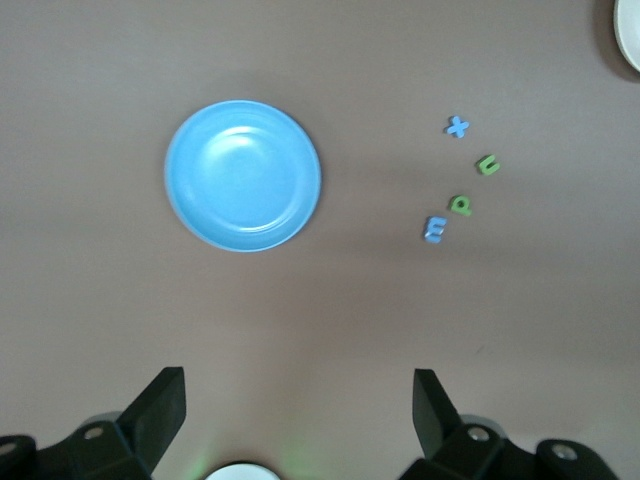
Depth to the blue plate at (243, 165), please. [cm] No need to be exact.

52 cm.

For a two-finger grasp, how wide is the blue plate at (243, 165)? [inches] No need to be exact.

8 in.

